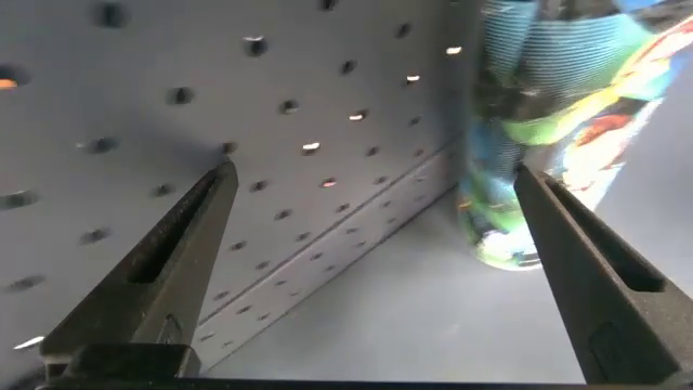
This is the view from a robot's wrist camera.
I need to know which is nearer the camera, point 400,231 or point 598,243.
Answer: Point 598,243.
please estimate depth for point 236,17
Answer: Approx. 9.2 centimeters.
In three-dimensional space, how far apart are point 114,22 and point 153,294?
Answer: Approx. 6.1 centimeters.
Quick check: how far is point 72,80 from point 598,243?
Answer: Approx. 13.5 centimeters.
